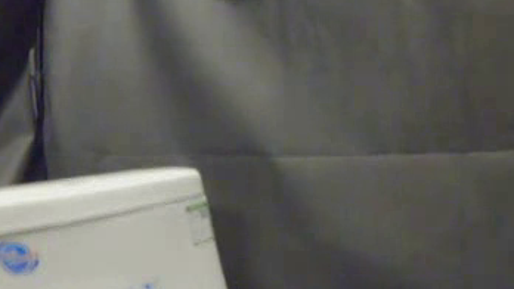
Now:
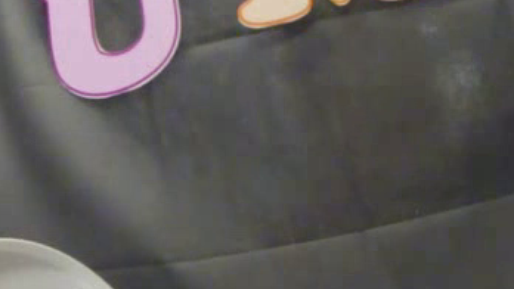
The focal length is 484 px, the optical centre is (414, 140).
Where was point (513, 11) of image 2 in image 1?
out of view
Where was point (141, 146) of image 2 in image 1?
[266, 42]
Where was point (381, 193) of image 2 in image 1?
[490, 121]
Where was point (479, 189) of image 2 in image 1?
out of view
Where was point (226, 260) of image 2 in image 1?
[327, 161]
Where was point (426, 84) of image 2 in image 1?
out of view
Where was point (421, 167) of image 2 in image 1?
out of view
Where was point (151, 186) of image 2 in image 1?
[270, 83]
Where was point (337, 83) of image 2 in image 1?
[467, 8]
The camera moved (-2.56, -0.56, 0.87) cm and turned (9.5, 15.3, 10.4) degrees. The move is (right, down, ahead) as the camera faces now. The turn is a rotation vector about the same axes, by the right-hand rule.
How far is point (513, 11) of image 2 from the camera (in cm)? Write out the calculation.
Same point in image 1: out of view, so can't triangulate
Depth ≈ 71.9 cm
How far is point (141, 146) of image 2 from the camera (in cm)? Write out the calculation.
Same point in image 1: (266, 42)
Lens distortion: too large to triangulate
Depth ≈ 64.0 cm
